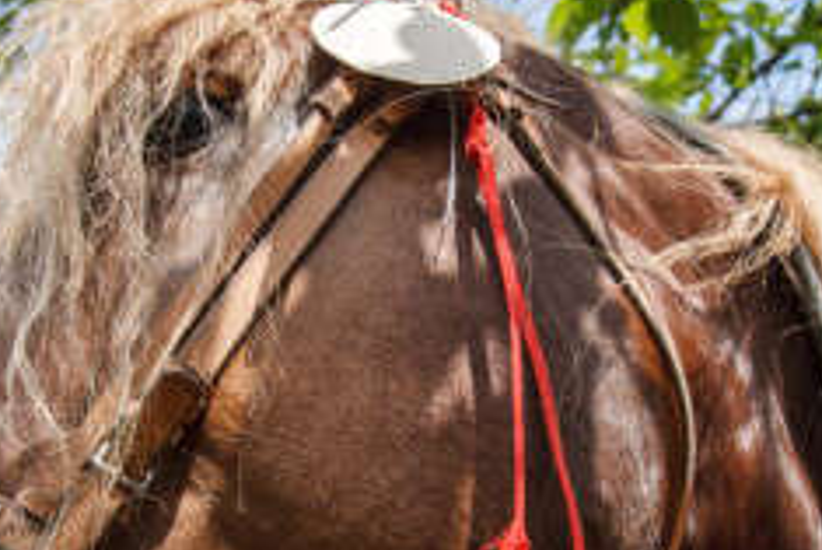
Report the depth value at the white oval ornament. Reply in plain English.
The camera depth at the white oval ornament is 74.4 centimeters.
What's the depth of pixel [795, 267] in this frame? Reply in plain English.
The photo places pixel [795, 267] at a depth of 86.0 centimeters.
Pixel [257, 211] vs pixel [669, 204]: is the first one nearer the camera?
Yes
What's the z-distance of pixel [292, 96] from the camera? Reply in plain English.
From where the picture was taken, pixel [292, 96] is about 74.4 centimeters away.
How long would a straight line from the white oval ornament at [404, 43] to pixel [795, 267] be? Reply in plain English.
The Euclidean distance from the white oval ornament at [404, 43] to pixel [795, 267] measures 26.4 centimeters.
